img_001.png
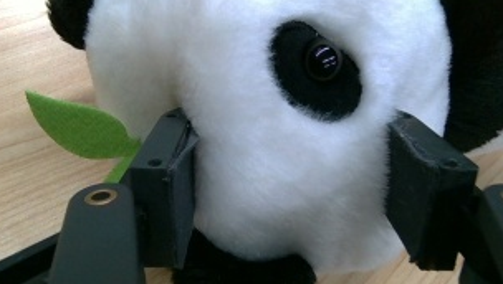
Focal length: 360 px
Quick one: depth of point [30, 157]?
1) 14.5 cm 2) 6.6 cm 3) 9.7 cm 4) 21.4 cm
1)
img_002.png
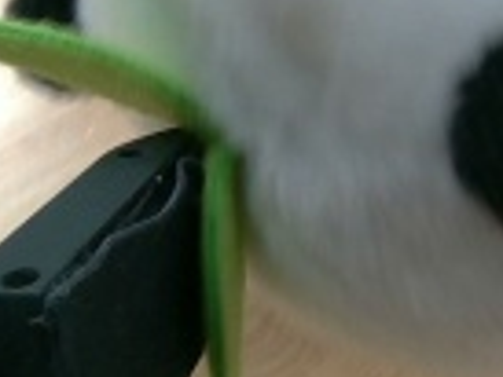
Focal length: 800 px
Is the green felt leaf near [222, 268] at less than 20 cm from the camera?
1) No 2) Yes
2)
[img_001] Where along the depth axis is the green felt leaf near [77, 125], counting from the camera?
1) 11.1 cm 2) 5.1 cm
1)
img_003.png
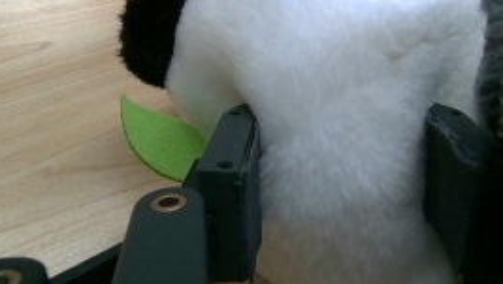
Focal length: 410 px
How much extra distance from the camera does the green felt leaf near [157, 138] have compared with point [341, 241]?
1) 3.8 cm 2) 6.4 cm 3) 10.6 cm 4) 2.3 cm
2)
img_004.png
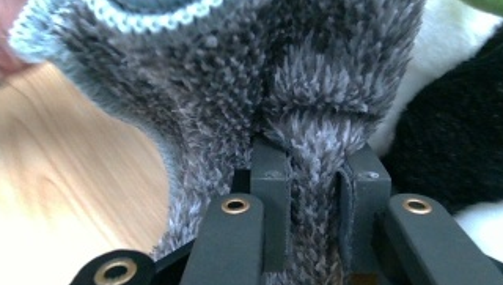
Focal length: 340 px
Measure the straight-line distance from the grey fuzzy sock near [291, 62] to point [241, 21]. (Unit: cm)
1.5 cm
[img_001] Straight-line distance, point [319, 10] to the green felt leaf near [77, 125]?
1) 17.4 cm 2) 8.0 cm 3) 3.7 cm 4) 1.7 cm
2)
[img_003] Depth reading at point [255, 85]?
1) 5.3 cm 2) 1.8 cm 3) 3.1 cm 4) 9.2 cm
4)
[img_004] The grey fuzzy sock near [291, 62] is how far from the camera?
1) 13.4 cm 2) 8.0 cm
2)
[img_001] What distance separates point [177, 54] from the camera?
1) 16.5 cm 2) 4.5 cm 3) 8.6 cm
3)
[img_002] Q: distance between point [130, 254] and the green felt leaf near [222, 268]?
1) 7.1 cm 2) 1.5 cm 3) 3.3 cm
2)
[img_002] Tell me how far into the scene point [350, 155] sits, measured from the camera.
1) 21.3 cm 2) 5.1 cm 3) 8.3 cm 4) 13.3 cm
3)
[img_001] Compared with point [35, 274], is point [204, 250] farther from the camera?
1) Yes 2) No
1)
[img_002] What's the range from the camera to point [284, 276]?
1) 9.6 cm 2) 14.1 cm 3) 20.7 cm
1)
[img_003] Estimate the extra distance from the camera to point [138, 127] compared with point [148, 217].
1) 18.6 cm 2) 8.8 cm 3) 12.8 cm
2)
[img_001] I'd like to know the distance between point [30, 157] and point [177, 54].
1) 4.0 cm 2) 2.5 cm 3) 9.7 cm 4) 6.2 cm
3)
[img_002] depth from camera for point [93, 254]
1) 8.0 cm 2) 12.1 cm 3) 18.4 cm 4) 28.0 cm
1)
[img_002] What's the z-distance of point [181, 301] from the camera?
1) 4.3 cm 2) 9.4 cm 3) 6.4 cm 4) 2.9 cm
2)
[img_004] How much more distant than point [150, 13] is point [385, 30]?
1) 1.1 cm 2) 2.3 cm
2)
